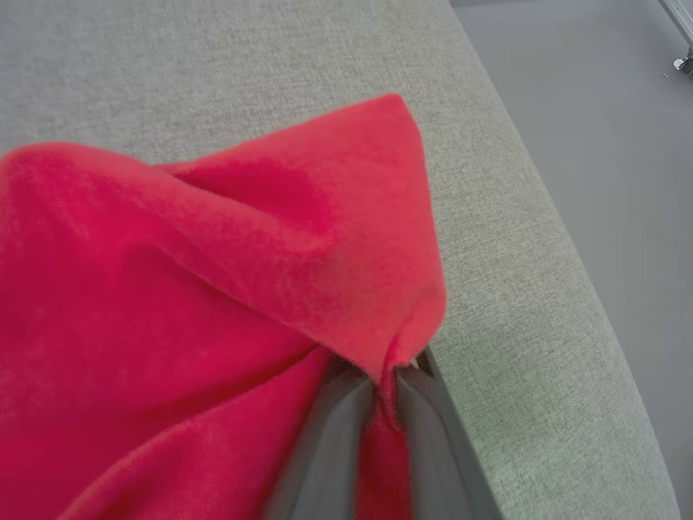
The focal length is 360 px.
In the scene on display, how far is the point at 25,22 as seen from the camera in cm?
18.1

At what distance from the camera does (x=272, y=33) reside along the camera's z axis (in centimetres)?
19.6

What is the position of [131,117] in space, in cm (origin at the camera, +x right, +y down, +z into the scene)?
(-9.5, -6.4, 16.5)

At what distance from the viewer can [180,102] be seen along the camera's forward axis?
17.1cm

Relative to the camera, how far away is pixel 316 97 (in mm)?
182

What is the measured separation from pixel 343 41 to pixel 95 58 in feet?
0.41

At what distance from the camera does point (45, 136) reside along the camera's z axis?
158mm

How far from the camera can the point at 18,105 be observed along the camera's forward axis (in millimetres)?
162

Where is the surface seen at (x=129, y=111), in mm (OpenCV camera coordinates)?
(-97, -67, 166)

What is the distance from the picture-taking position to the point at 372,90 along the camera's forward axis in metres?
0.19

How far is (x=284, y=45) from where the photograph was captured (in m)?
0.19

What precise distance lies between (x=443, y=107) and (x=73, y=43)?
188mm

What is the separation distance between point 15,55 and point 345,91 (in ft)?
0.51

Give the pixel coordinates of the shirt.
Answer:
[170, 289]
